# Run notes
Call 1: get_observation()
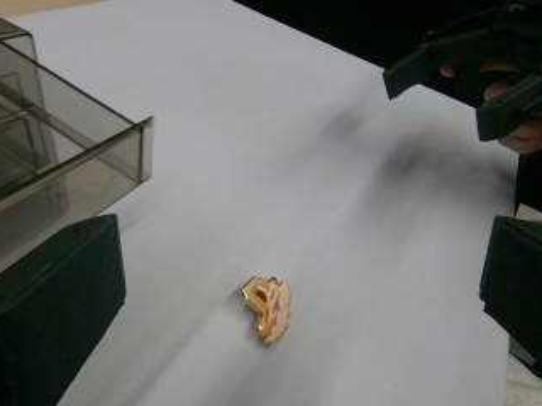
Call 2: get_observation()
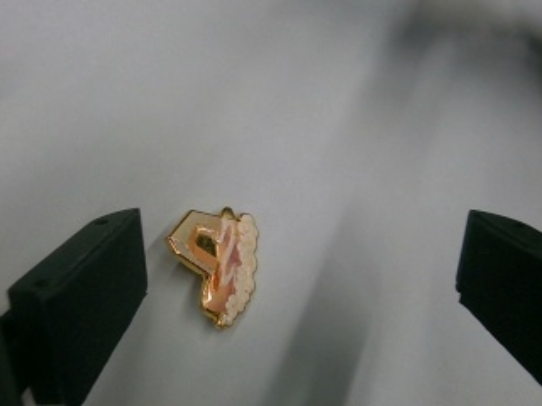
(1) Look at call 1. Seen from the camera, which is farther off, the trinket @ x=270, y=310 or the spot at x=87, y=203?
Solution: The trinket @ x=270, y=310.
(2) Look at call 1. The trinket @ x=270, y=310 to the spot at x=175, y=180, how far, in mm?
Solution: Roughly 115 mm.
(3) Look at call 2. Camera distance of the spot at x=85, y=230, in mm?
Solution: Roughly 78 mm.
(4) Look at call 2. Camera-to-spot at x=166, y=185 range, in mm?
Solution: Roughly 127 mm.
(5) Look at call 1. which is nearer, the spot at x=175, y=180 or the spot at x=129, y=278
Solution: The spot at x=129, y=278.
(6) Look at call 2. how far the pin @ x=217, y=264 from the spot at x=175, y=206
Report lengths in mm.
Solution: Roughly 28 mm.
